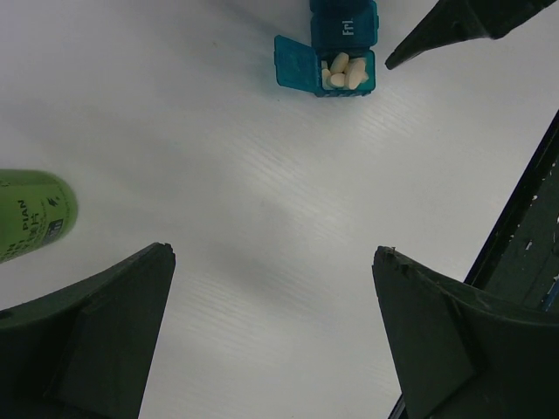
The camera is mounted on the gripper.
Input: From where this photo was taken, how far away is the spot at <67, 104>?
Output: 0.219 m, roughly.
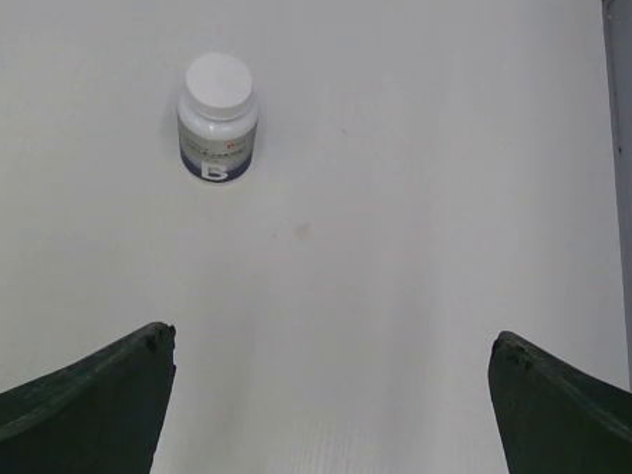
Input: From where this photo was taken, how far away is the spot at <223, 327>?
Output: 0.362 m, roughly.
